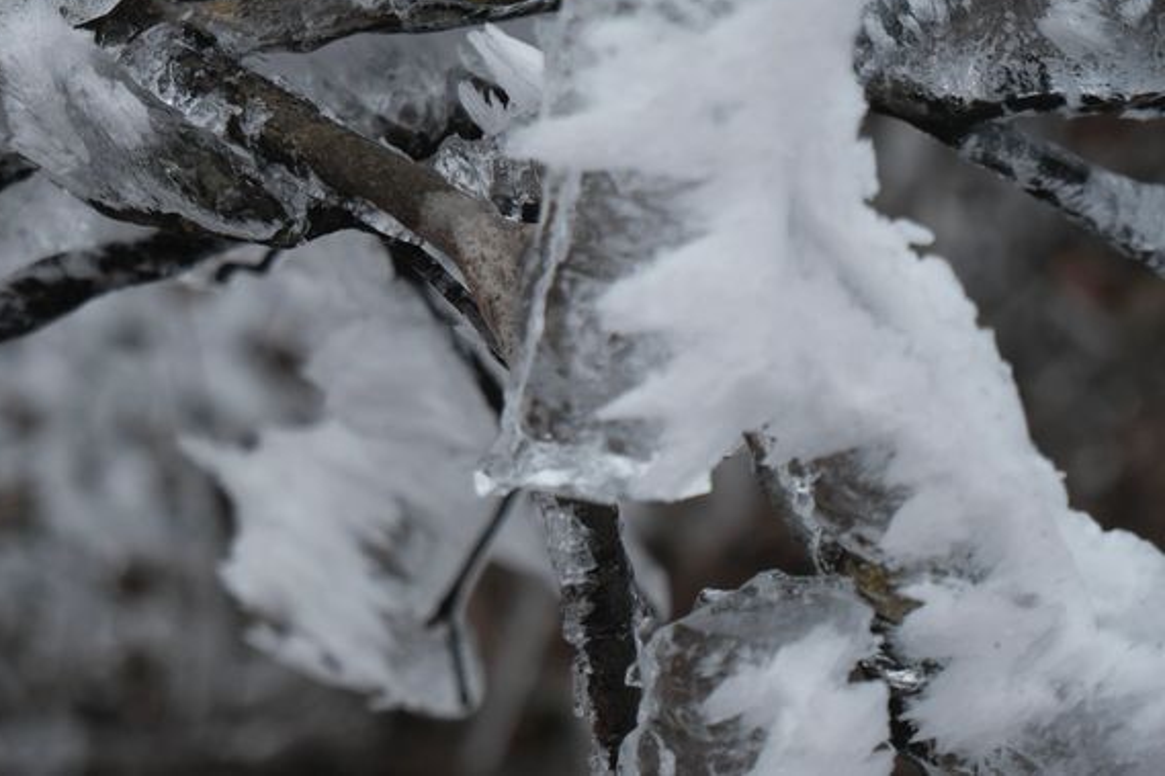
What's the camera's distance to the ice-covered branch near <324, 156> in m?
0.326
